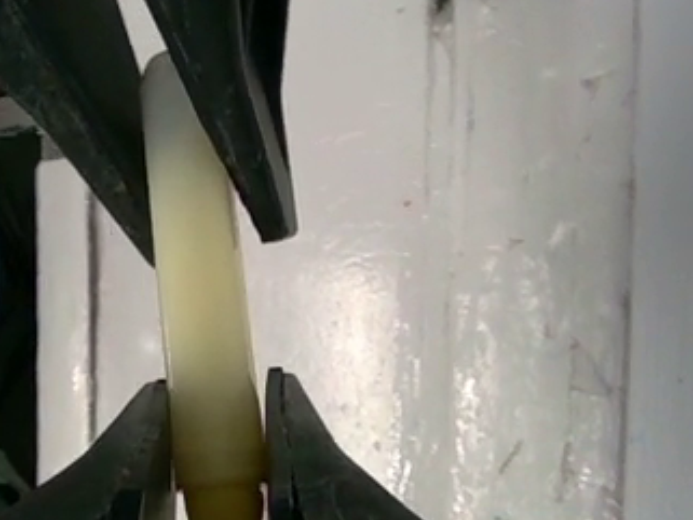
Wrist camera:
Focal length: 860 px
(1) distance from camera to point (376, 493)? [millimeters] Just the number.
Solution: 91
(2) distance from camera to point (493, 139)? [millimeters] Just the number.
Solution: 375
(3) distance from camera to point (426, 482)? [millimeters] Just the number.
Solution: 410
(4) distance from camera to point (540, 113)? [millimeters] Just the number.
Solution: 354
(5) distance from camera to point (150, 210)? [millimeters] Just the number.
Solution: 148
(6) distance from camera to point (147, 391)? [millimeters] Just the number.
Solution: 128
